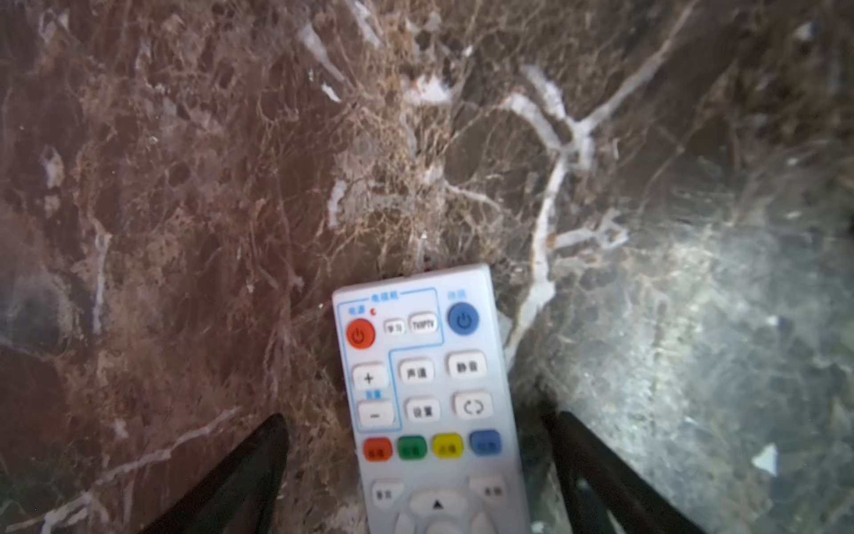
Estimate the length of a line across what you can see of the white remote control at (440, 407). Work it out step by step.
Actual span ~ 4.8 cm
Edge pixels: (353, 422), (509, 397)
Span in the image = sqrt((509 - 353)**2 + (422 - 397)**2) = 158 px
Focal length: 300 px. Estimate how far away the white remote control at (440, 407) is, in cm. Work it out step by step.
Distance = focal length * actual span / span in the image = 300 * 4.8 / 158 = 9.1 cm
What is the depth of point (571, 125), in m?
0.091
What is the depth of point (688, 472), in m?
0.091
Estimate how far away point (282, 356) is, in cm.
11.5
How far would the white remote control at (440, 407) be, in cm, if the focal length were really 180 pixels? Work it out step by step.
Distance = focal length * actual span / span in the image = 180 * 4.8 / 158 = 5.5 cm
